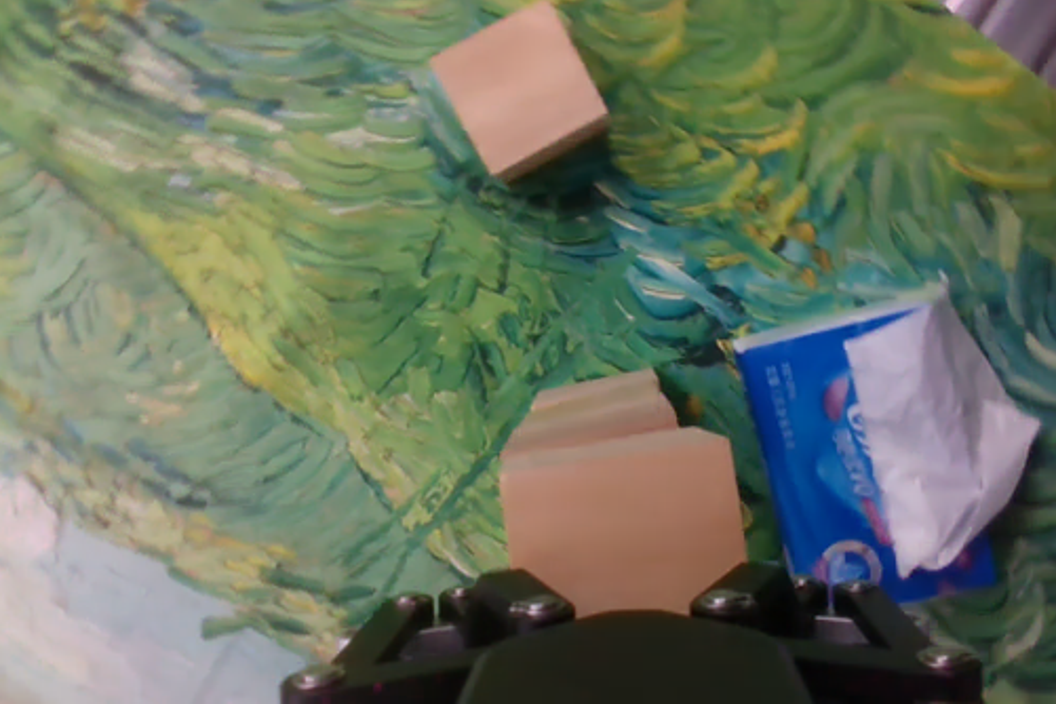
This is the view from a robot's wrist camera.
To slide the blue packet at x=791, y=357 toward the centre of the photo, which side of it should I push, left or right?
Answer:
right
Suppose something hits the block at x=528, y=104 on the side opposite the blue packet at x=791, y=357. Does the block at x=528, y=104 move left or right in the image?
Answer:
right
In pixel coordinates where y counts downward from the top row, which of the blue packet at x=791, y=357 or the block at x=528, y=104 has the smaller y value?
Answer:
the block
